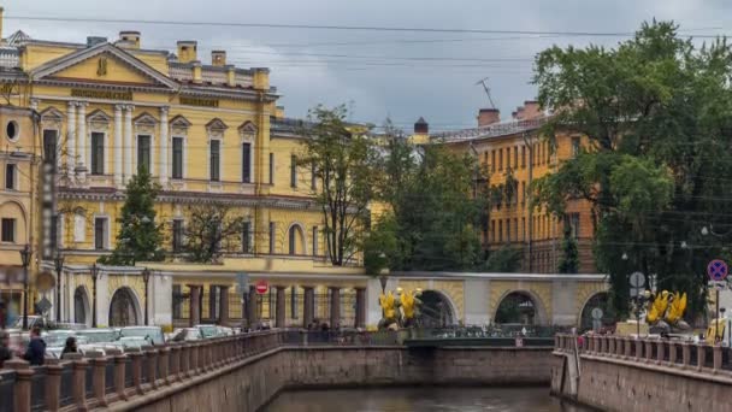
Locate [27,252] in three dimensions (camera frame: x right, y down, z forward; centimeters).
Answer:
(-994, 136, 7250)

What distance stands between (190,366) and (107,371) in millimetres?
14624

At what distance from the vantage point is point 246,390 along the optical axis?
71812mm

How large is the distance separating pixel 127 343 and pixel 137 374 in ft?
49.5

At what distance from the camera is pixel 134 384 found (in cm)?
4528

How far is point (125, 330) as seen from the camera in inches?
2707

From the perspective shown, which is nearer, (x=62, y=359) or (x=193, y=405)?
(x=62, y=359)

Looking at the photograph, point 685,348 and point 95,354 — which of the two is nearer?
point 95,354

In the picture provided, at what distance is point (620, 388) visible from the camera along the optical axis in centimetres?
7362

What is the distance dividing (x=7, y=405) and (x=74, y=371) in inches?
209

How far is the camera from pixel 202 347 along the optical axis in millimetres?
59719

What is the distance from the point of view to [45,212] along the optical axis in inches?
1074

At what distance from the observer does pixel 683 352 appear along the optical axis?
2393 inches

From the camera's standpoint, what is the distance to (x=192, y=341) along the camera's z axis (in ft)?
197

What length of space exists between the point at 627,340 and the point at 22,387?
42.4 m

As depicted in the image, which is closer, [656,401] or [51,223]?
[51,223]

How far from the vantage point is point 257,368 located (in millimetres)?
79125

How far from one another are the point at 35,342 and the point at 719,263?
26.5 m

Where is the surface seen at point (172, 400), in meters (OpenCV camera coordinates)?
(-3.86, 3.89, 49.41)

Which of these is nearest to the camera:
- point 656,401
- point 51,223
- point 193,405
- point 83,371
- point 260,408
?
point 51,223

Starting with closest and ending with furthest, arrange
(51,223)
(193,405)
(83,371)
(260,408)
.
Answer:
(51,223) → (83,371) → (193,405) → (260,408)

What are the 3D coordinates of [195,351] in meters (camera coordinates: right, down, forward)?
(-3.99, 3.40, 57.84)

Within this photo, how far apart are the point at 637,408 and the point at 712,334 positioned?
546 cm
